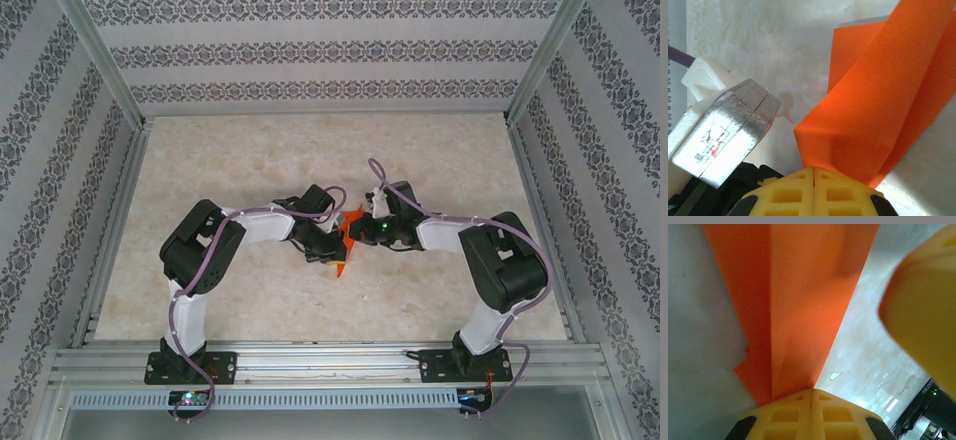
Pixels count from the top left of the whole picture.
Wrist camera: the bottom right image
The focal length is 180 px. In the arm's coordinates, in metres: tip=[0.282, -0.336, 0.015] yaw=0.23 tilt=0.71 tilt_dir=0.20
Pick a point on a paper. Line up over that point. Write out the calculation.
Paper: pixel (803, 305)
Going straight down, the gripper lands at: (808, 396)
Gap right in the image ≈ -0.007 m
Gap up in the image ≈ 0.053 m
Image right, in the arm's axes = (cos(yaw), sin(yaw)) = (cos(0.23), sin(0.23)) = (0.974, 0.228)
Image up, in the arm's axes = (-sin(yaw), cos(yaw)) = (-0.228, 0.974)
Move = gap right × image right + gap up × image up = -0.007 × (0.974, 0.228) + 0.053 × (-0.228, 0.974) = (-0.019, 0.050) m
New position = tip + move = (0.282, -0.336) + (-0.019, 0.050) = (0.263, -0.286) m
Distance to move = √((-0.019)² + 0.050²) = 0.053 m
Already lined up (within 0.02 m)? 0.053 ≥ 0.02, so no
